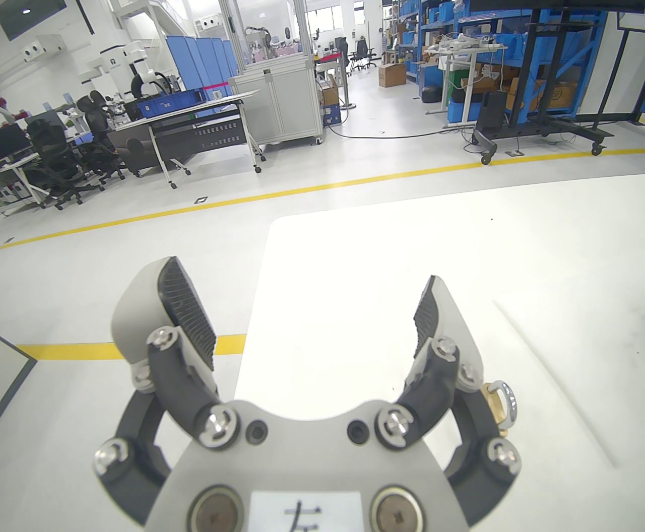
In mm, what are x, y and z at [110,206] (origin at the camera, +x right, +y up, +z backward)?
(-2321, 692, -2645)

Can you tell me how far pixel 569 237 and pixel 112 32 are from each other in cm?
452.6

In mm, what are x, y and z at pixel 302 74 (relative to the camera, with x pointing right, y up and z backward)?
(-116, 2077, -2518)

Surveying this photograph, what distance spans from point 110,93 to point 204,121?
68.58 inches

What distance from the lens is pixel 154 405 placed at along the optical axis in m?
0.077

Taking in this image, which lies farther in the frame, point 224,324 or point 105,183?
point 105,183

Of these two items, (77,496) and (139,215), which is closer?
(77,496)

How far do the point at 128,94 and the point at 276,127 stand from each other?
1.889m

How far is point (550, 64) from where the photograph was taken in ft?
5.948

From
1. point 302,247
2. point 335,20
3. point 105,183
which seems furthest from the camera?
point 335,20

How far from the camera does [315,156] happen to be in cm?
257.8

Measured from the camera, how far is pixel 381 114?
3374 mm

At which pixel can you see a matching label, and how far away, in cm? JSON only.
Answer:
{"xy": [305, 514], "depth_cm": 4.5}

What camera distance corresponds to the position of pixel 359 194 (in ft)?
6.244

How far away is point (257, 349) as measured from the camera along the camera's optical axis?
1.039 feet

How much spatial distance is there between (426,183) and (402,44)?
4.773m

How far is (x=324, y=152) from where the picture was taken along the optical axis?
264.1 cm

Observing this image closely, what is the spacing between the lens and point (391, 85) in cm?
471.0
